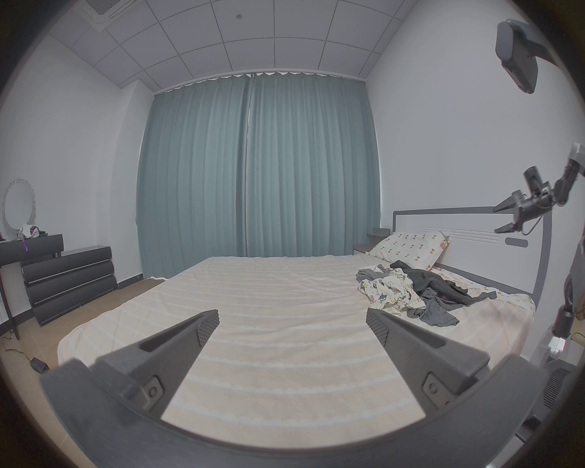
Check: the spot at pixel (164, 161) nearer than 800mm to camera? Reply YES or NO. NO
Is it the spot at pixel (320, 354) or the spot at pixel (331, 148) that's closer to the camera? the spot at pixel (320, 354)
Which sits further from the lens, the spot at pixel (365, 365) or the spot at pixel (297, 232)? the spot at pixel (297, 232)
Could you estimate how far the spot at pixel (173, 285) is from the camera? around 773mm
